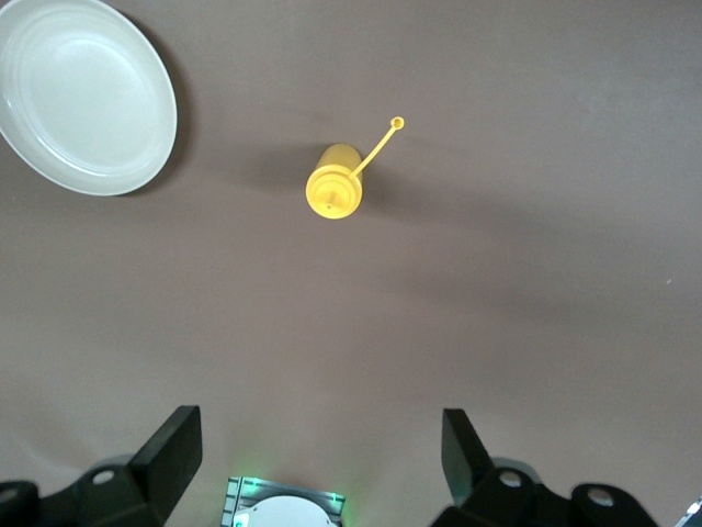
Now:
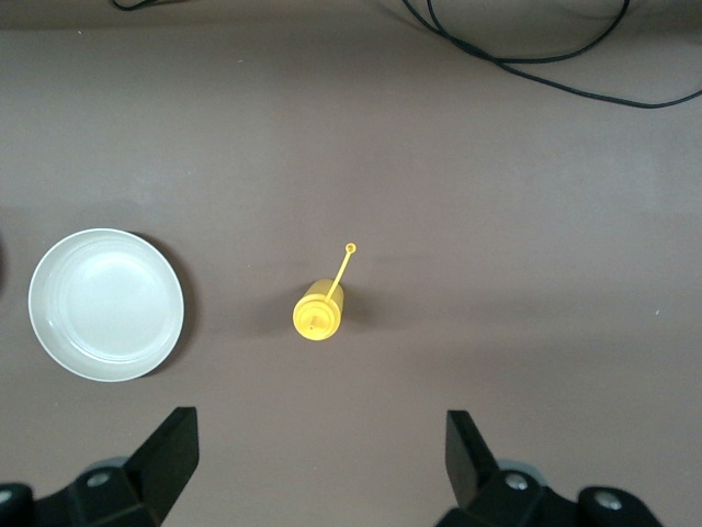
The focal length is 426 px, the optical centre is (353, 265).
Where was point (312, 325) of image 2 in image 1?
[330, 203]
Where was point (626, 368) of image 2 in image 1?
[612, 323]
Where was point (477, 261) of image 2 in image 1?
[517, 175]
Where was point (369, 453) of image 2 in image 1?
[338, 332]
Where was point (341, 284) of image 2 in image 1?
[362, 156]
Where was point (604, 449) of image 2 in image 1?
[556, 384]
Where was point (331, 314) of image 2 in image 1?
[353, 195]
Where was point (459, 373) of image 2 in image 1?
[452, 283]
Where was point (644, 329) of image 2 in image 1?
[647, 293]
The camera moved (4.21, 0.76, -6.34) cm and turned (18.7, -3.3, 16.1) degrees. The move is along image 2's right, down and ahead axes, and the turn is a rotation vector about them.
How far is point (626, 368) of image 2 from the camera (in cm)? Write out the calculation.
Match in image 1: (612, 323)
Lens distortion: small
Without the rotation = (612, 323) rotated by (-18.7, 3.3, -16.1) degrees = (696, 389)
Disparity in x = 696 − 626 = 70 px
Pixels from centre = 696 − 353 = 343 px
Depth = (focal length × move right − pixels from centre × move ahead) ÷ disparity = (426 × 4.21 − 343 × (-6.34)) ÷ 70 = (1793.46 − (-2174.62)) ÷ 70 = 3968.08 ÷ 70 = 56.7 cm
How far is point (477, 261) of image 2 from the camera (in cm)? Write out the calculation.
Match in image 1: (517, 175)
Lens distortion: small
Without the rotation = (517, 175) rotated by (-18.7, 3.3, -16.1) degrees = (528, 268)
Disparity in x = 528 − 477 = 51 px
Pixels from centre = 528 − 353 = 175 px
Depth = (focal length × move right − pixels from centre × move ahead) ÷ disparity = (426 × 4.21 − 175 × (-6.34)) ÷ 51 = (1793.46 − (-1109.5)) ÷ 51 = 2902.96 ÷ 51 = 56.9 cm
